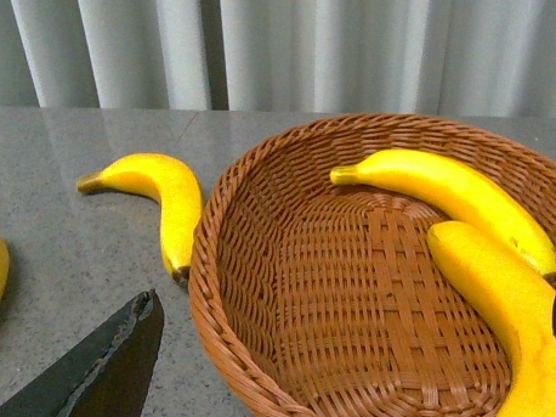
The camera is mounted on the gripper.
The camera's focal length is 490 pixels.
Please find the distance between the basket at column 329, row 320 and the gripper's fingertips. [millimetres] A rough figure will do. Digits only. Answer: 205
Compute the lateral displacement of the yellow banana at column 444, row 182 from the center of the fingertips. [millimetres] A rough figure will do. Digits only. Use signs: + is right. Answer: +102
If we only count the gripper's forward direction, how far is the yellow banana at column 444, row 182 from the fingertips in millimetres? A rough figure will do. Digits only. Answer: 259
